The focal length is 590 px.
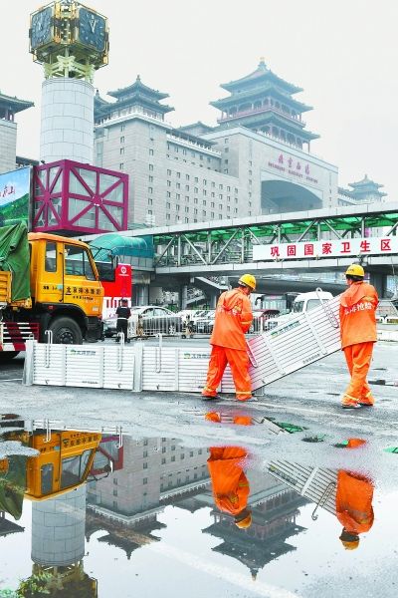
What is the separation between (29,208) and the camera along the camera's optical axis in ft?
213

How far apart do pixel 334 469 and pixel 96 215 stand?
63816 mm

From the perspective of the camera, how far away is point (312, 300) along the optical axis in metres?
30.1

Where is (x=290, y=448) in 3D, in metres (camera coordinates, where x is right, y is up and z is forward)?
(0.86, -1.42, 5.59)

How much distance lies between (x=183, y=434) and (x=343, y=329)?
9.90 ft

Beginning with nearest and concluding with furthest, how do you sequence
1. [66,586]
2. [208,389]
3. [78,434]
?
1. [66,586]
2. [78,434]
3. [208,389]

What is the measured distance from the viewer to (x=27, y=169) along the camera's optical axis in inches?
2557

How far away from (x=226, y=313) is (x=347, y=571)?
18.5 feet

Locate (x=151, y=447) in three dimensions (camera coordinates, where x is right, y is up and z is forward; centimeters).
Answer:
(-45, -141, 564)

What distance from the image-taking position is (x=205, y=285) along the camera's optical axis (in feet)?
208

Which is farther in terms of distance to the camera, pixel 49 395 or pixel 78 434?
pixel 49 395

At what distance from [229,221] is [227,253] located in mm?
4750

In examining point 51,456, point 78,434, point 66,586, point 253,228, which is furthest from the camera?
point 253,228

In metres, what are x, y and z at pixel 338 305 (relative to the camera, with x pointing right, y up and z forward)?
(2.09, -0.10, 8.80)

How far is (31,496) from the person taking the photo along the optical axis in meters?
4.02

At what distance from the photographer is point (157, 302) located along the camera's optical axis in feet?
184

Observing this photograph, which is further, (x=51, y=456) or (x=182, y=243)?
(x=182, y=243)

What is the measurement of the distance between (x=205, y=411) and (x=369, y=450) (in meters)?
2.64

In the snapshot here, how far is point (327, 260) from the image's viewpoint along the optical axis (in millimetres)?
42562

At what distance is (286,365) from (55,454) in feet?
14.8

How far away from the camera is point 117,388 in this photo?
9.67 m

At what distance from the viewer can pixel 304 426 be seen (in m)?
6.79

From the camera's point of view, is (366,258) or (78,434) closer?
(78,434)
